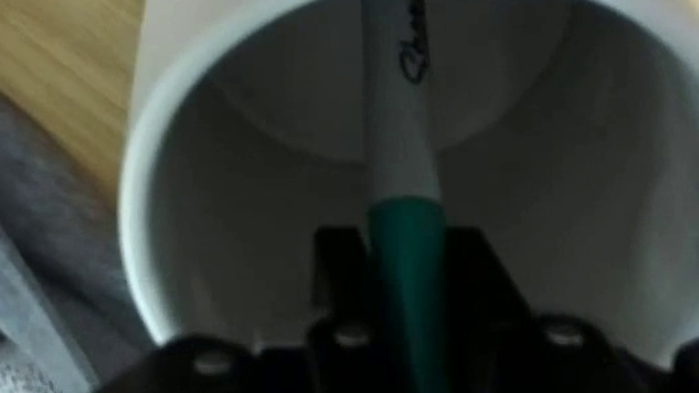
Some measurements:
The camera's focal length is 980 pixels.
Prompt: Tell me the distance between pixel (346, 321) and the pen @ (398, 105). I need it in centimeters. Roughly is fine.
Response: 5 cm

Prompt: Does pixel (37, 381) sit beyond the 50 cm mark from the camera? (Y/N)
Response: N

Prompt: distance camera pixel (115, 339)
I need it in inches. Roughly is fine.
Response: 9 in

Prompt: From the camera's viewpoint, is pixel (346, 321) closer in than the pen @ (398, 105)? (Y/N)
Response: Y

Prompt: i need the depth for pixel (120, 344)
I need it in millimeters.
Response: 235 mm

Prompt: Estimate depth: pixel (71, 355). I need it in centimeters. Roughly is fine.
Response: 21 cm

